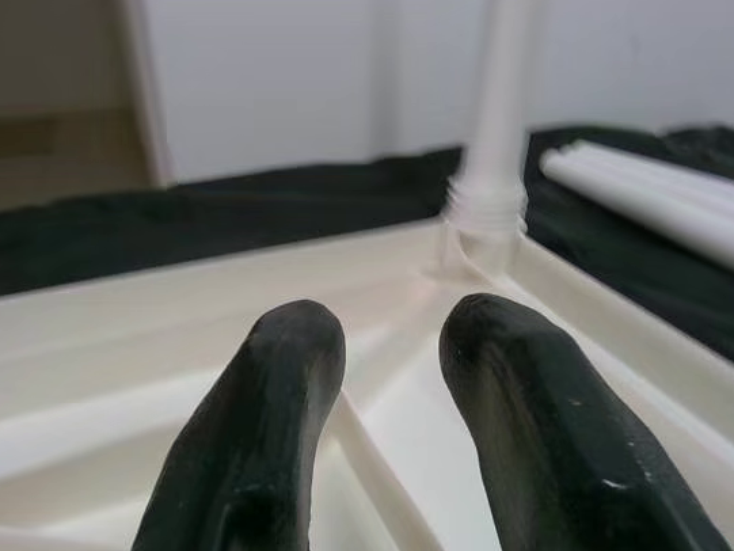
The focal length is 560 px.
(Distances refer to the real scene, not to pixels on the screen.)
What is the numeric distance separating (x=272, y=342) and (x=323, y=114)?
465mm

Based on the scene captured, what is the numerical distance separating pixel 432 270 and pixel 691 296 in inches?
6.54

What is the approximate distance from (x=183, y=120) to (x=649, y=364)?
0.400 meters

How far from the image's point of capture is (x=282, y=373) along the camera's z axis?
7.1 centimetres

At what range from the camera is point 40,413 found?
22.8cm

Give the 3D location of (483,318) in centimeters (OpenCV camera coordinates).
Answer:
(1.9, 0.7, 8.9)

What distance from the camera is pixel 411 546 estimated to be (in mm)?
187

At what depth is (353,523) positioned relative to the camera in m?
0.196

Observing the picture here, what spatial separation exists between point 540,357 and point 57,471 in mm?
199

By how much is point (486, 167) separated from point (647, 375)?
0.152 meters

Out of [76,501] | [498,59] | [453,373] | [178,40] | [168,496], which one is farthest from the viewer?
[178,40]

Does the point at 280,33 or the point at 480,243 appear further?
the point at 280,33

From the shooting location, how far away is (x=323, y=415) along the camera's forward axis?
0.293 ft

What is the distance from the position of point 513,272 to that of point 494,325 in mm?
264

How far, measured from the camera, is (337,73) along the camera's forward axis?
50.5cm

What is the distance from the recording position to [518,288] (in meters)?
0.340

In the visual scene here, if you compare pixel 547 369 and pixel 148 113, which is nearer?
pixel 547 369

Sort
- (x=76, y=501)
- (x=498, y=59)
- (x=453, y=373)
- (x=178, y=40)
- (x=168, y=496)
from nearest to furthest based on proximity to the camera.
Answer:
(x=168, y=496), (x=453, y=373), (x=76, y=501), (x=498, y=59), (x=178, y=40)

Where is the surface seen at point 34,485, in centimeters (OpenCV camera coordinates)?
(-12.1, 7.6, 19.4)

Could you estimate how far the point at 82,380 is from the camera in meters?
0.237

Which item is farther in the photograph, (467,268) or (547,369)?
(467,268)

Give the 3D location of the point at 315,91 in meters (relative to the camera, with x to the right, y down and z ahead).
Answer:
(-0.047, -0.166, 0.504)

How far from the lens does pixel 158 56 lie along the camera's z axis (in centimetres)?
44.9
